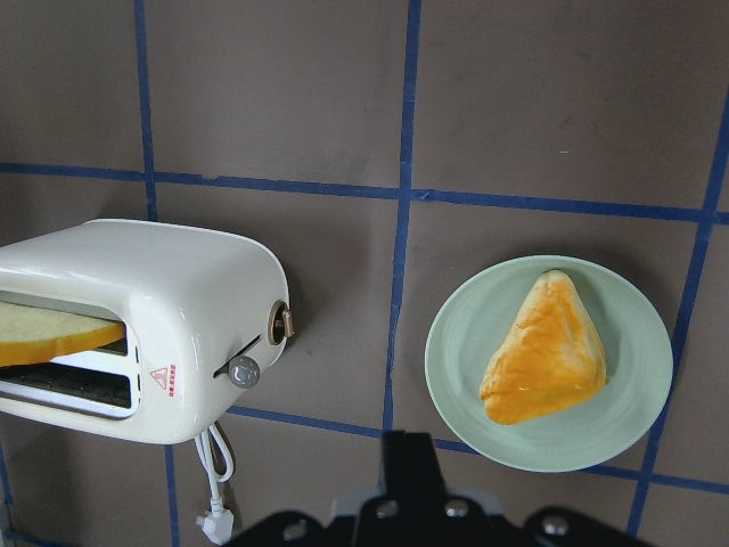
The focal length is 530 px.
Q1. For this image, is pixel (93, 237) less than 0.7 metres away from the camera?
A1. Yes.

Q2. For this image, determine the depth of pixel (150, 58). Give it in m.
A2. 0.469 metres.

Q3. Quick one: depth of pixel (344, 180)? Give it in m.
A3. 0.462 metres.

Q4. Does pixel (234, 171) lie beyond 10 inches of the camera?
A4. Yes.

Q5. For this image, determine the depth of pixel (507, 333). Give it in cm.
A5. 46.2 centimetres.

